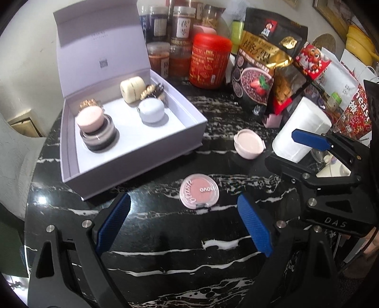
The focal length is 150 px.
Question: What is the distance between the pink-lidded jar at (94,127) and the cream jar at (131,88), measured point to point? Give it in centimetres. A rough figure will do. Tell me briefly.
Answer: Straight line: 12cm.

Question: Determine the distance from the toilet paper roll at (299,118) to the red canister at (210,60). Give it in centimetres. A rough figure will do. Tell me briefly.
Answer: They're about 24cm apart.

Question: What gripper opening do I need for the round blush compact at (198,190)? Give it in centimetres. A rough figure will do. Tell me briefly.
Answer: It's about 6cm across.

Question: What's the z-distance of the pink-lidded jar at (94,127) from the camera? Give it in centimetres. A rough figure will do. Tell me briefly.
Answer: It's 20cm away.

